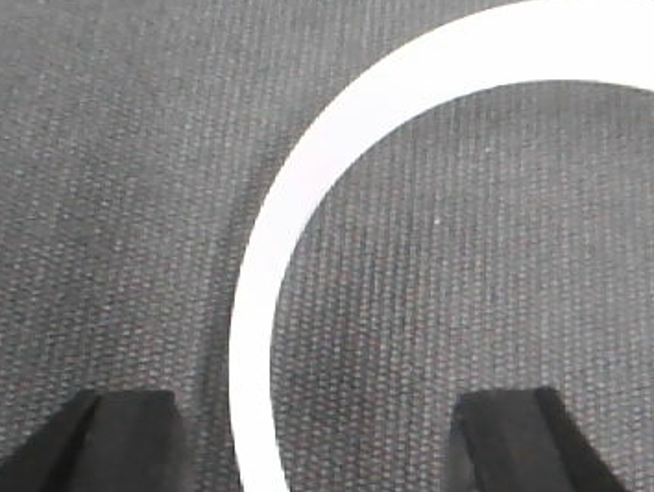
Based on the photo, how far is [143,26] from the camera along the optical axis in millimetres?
214

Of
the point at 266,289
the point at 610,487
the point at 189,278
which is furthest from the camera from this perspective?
the point at 189,278

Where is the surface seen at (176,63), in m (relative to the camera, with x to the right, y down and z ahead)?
(-0.035, -0.043, 0.212)

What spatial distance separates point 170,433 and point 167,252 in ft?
0.344

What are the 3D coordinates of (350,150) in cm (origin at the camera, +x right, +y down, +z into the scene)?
(0.5, -2.1, 20.2)

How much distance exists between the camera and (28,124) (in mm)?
203

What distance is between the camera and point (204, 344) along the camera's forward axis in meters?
0.192

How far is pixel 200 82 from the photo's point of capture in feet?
0.693

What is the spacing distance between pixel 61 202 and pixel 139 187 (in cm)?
1.7

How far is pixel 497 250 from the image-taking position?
20.6 cm

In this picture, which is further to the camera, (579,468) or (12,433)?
(12,433)

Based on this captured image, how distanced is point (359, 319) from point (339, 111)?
0.045 metres

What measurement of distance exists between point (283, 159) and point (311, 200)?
17 mm

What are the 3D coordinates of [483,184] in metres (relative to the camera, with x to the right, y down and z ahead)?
(0.036, -0.014, 0.211)

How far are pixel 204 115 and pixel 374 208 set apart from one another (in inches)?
1.76

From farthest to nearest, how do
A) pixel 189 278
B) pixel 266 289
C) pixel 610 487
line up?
pixel 189 278
pixel 266 289
pixel 610 487

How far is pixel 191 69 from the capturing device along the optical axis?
0.695 feet

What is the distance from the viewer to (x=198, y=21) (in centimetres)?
21.6

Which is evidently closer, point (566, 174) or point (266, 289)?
point (266, 289)

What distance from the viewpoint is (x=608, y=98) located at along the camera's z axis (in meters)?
0.222

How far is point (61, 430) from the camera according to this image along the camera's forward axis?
0.313 feet

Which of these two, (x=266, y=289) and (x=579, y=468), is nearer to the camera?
(x=579, y=468)
